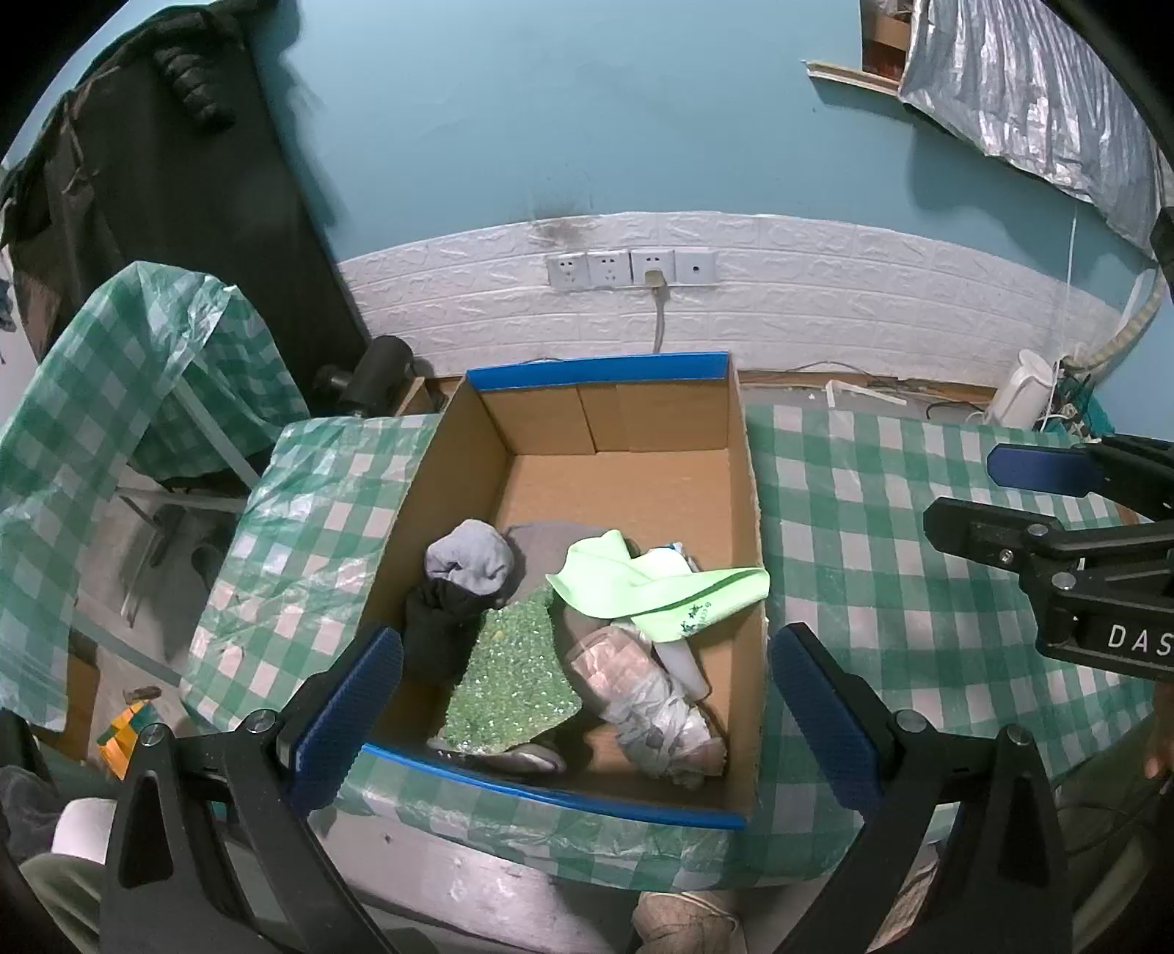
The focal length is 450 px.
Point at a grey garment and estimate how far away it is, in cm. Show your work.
Position in the image: (470, 558)
Opposite edges: (435, 541), (511, 569)
Size in pixels = √((511 - 435)² + (569 - 541)²) = 81 px
True size ≈ 5.8 cm
Distance from the camera = focal length · true size / size in pixels = 450 · 5.8 / 81 = 32.2 cm
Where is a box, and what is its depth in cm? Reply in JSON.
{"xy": [637, 445], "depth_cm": 41.1}
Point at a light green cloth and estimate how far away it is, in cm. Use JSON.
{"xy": [670, 601], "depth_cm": 23.0}
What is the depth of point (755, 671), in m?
0.200
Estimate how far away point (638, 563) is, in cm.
29.4
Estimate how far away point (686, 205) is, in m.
0.684
